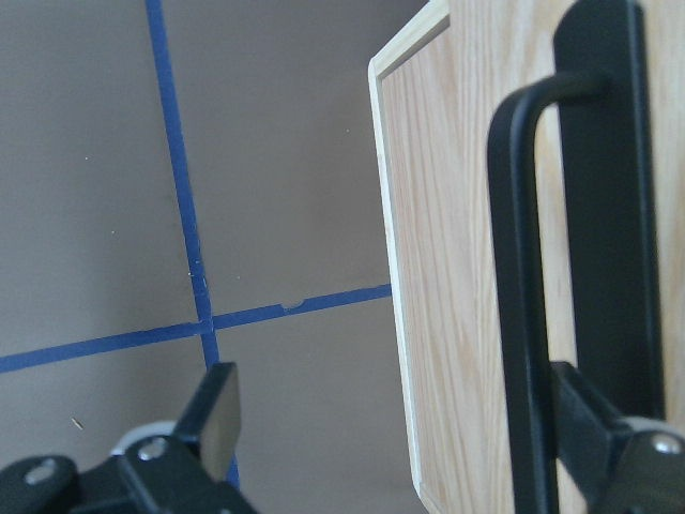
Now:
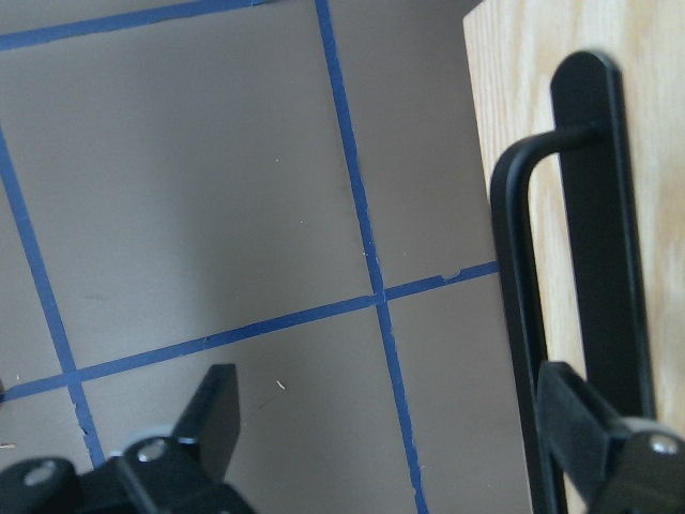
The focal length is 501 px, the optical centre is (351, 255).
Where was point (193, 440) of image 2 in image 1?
on the gripper
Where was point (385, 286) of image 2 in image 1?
[214, 313]
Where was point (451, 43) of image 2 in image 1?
[301, 48]
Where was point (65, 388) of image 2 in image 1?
out of view
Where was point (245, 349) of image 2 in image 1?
[34, 379]
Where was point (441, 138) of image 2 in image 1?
[286, 151]
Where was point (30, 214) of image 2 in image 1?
out of view
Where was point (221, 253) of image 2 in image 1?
[8, 262]
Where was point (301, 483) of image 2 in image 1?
out of view
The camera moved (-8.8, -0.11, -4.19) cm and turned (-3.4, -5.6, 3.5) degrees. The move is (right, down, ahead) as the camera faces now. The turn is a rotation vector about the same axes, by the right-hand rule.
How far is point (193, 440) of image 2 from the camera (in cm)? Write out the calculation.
Same point in image 1: it moves with the camera, so can't triangulate
Depth by eye ≈ 10.8 cm
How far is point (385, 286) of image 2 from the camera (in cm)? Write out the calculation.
Same point in image 1: (214, 313)
Lens distortion: small
Corrected for the turn = (214, 313) rotated by (3.4, 5.6, -3.5) degrees = (269, 289)
Shift in x = 269 − 385 = -116 px
Pixels from centre = 269 − 351 = -82 px
Depth = (focal length × move right − pixels from centre × move ahead) / shift = (501 × (-8.8) − (-82) × (-4.19)) / (-116) = (-4408.8 − 343.58) / (-116) = -4752.38 / (-116) = 41.0 cm
